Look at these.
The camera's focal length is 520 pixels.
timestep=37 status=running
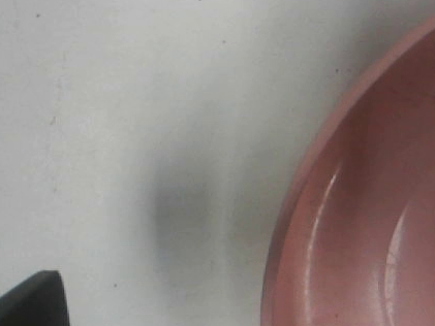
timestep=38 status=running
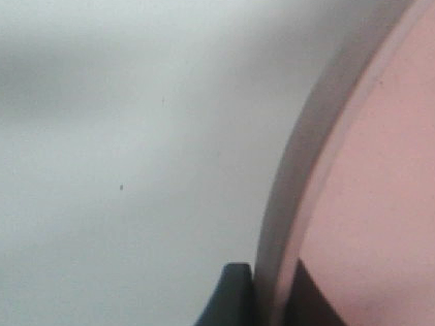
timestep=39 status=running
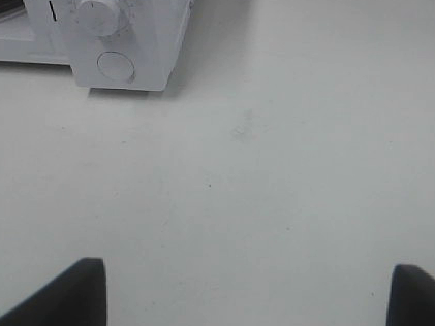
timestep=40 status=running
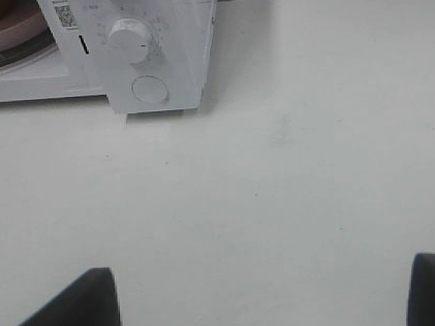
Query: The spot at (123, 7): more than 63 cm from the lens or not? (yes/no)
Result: No.
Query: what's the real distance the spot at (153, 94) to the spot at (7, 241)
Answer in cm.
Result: 19.0 cm.
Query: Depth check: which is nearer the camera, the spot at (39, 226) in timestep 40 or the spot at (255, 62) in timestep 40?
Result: The spot at (39, 226) in timestep 40.
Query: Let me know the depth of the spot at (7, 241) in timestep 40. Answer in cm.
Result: 46.9 cm.
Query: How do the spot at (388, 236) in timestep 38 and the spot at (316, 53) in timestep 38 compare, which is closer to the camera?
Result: The spot at (388, 236) in timestep 38.
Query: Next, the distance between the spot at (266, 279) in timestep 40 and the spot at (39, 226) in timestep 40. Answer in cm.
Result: 21.1 cm.
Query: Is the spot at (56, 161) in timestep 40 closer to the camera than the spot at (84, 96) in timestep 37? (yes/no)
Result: No.
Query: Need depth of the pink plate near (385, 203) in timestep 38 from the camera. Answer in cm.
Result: 11.7 cm.
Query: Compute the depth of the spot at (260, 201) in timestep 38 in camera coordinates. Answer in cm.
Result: 22.2 cm.
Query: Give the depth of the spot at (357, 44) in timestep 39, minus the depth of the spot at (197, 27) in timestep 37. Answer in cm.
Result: 43.3 cm.
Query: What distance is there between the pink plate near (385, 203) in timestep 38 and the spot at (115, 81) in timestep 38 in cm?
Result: 10.3 cm.
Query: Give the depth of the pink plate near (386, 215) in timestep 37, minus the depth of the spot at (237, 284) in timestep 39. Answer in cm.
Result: -22.3 cm.
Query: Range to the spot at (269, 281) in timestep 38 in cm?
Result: 9.7 cm.
